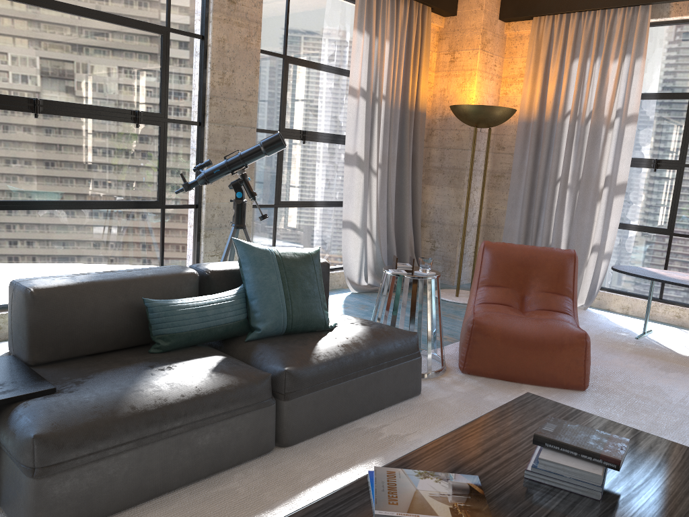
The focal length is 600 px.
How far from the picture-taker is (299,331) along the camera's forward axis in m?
2.93

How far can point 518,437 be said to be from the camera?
2163mm

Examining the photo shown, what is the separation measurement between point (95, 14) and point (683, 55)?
15.9 ft

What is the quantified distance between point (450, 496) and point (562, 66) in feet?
17.2

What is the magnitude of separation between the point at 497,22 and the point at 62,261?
4.80 metres

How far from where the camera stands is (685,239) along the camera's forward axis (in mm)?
5408

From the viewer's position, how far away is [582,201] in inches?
223

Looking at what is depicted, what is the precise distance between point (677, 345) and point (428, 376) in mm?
2429

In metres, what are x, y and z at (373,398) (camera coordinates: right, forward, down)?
(0.14, 2.99, 0.70)

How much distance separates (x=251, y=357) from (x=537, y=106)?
4488 mm

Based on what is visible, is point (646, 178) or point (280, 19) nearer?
point (280, 19)

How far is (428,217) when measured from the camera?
6.59 meters

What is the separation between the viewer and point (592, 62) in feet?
18.4

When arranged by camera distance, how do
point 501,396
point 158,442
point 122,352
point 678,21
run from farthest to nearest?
point 678,21 > point 501,396 > point 122,352 > point 158,442

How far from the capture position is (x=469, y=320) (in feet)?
12.2

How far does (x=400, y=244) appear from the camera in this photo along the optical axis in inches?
237

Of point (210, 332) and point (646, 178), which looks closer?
point (210, 332)

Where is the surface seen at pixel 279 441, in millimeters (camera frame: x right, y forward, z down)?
(-281, 2582, 791)

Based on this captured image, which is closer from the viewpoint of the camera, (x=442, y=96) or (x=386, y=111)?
(x=386, y=111)

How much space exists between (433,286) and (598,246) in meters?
2.66

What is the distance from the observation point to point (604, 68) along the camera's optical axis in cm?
553

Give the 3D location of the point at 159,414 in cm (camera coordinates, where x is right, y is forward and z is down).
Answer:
(-66, 212, 55)

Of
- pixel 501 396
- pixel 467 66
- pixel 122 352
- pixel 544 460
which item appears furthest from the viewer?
pixel 467 66
